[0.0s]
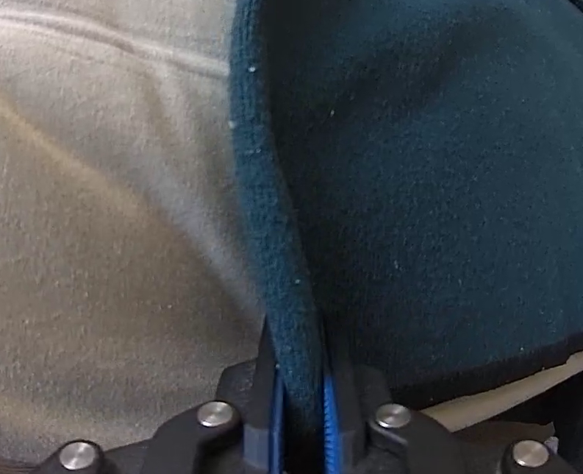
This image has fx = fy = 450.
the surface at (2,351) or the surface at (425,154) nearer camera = surface at (2,351)
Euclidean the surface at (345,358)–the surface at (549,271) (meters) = 0.138
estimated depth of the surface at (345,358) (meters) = 0.099
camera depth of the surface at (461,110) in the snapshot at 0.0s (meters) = 0.176
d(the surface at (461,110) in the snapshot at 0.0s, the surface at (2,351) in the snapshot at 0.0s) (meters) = 0.182
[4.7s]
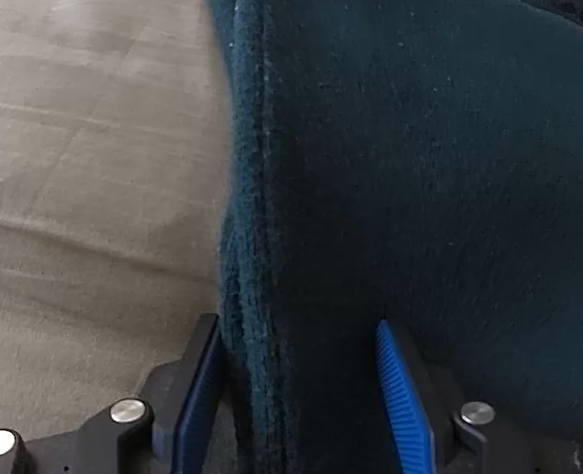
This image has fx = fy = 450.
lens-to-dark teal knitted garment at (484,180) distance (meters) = 0.144
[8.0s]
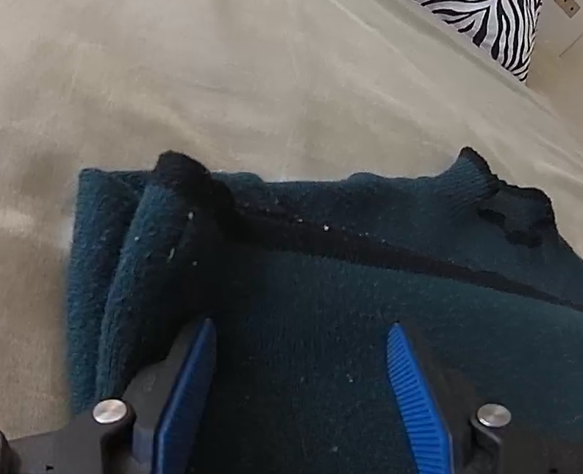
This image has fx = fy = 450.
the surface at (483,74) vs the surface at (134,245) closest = surface at (134,245)
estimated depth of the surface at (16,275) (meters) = 0.103
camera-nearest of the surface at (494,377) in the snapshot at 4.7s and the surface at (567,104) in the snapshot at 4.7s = surface at (494,377) in the snapshot at 4.7s
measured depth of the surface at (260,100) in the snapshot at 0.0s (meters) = 0.109
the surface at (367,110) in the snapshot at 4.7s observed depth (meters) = 0.146
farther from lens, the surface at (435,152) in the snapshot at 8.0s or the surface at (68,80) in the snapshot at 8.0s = surface at (435,152) in the snapshot at 8.0s
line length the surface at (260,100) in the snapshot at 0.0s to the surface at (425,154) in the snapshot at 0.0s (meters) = 0.073
